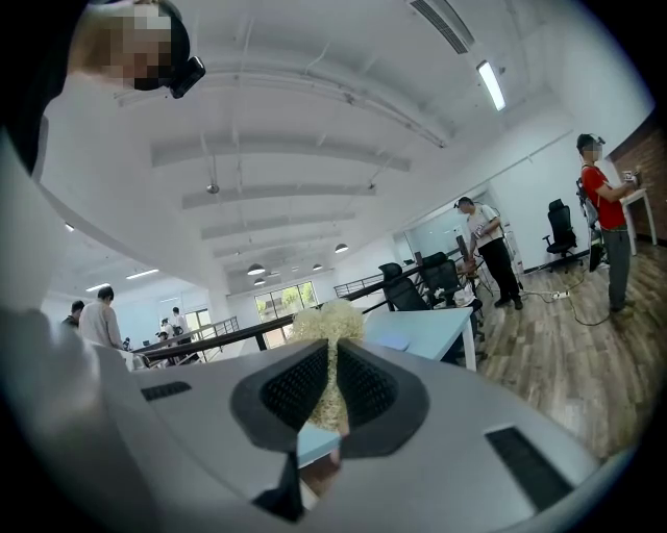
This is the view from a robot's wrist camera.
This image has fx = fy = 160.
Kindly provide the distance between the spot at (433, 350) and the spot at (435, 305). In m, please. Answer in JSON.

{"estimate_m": 1.40}

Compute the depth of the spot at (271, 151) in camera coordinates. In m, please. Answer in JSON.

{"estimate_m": 2.24}

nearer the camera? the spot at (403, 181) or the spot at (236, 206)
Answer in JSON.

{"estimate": "spot at (236, 206)"}

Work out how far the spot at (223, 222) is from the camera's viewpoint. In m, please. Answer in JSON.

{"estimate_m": 3.94}

